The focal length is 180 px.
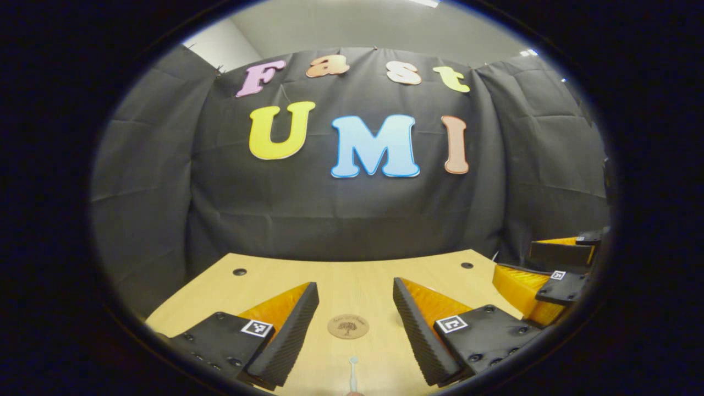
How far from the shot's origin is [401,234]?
0.805 m

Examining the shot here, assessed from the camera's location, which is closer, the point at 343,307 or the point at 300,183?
the point at 343,307

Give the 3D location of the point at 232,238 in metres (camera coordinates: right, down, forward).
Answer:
(-0.646, 0.219, 0.781)

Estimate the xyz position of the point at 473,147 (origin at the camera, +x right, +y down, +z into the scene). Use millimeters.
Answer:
(677, -354, 764)

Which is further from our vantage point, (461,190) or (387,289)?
(461,190)

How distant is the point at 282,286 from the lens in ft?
1.620

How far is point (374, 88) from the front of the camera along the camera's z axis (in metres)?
0.706

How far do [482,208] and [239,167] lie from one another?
1.338 meters

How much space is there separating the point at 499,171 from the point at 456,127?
431 mm

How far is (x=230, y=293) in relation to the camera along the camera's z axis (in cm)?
39.3

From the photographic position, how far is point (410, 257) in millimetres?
818

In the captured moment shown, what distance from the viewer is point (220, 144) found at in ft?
2.351

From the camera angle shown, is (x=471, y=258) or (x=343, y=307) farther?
(x=471, y=258)

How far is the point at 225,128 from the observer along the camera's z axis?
0.709 metres

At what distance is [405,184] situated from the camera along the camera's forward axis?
783 millimetres

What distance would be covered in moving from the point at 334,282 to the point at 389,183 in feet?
1.720

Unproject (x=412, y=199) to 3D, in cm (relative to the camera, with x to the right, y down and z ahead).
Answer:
(28.6, -1.6, 79.1)

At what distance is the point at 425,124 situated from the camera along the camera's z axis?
736mm

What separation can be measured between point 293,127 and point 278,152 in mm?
155

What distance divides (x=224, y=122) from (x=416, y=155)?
1.061 metres

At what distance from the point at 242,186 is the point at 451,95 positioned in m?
1.287
